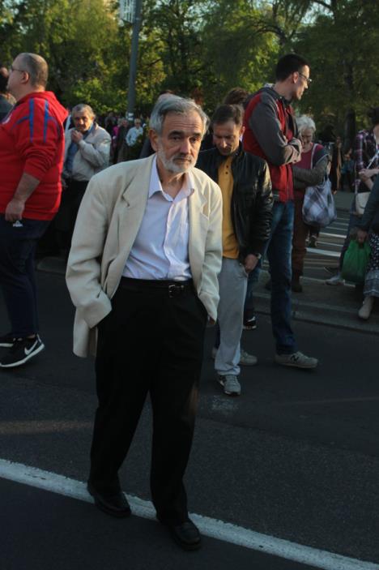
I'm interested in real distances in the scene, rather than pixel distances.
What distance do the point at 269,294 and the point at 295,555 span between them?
15.0 feet

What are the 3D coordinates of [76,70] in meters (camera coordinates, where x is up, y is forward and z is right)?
(17.06, 60.41, -8.98)

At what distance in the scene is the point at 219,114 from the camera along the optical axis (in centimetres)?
470

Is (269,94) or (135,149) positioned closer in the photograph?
(269,94)

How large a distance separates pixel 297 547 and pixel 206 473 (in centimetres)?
74

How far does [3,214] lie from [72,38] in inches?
2194

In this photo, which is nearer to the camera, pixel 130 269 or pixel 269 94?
pixel 130 269

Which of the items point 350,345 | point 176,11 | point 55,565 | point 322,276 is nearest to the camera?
point 55,565

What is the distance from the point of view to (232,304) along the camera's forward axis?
5035 millimetres

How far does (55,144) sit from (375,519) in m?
3.12

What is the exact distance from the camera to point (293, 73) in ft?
17.5

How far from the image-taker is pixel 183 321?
3.19 meters

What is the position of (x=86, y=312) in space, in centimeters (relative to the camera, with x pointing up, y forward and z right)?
(-12, 318, -43)

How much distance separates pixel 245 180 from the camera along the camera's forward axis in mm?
4809

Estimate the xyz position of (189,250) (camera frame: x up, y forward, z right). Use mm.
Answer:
(144, 3227, -2)

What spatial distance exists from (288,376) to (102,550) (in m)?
2.73

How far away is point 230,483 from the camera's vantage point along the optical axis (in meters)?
3.78

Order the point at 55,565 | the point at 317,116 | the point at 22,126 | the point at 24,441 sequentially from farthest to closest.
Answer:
the point at 317,116 > the point at 22,126 > the point at 24,441 > the point at 55,565

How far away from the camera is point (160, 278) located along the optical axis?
3.15 metres

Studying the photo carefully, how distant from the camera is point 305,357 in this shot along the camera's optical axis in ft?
18.8

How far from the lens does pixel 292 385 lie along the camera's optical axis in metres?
5.39

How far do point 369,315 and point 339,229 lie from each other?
7728 millimetres

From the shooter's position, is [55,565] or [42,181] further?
[42,181]
